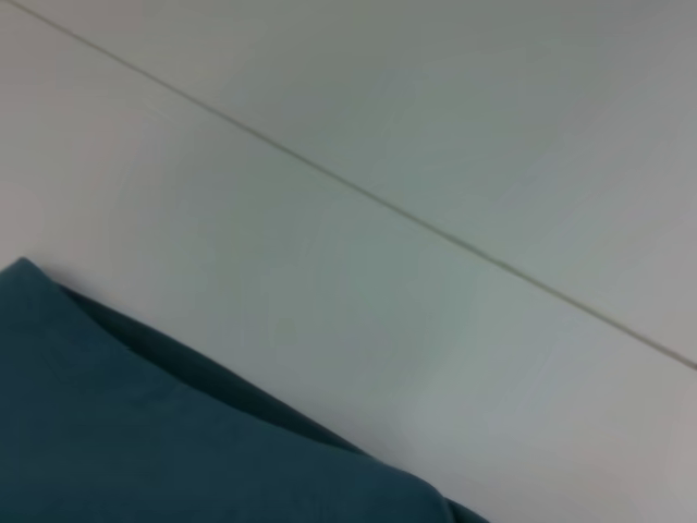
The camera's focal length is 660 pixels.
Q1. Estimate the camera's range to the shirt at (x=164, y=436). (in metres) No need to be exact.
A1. Approx. 0.29 m

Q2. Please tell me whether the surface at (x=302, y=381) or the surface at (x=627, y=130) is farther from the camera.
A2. The surface at (x=627, y=130)

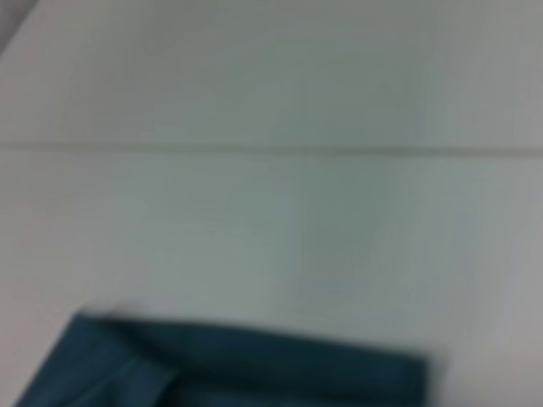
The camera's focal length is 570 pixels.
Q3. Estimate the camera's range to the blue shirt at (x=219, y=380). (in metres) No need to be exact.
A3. Approx. 0.33 m

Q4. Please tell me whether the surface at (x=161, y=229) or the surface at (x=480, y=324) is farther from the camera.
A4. The surface at (x=161, y=229)

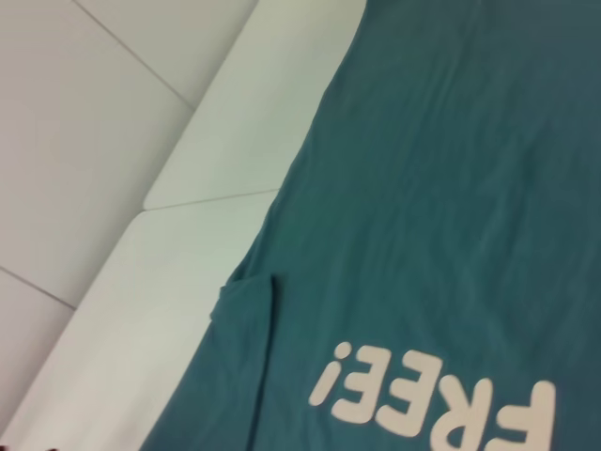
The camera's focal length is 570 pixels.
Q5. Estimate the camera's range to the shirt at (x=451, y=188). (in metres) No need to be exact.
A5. Approx. 0.44 m

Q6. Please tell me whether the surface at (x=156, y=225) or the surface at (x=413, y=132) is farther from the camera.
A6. The surface at (x=156, y=225)

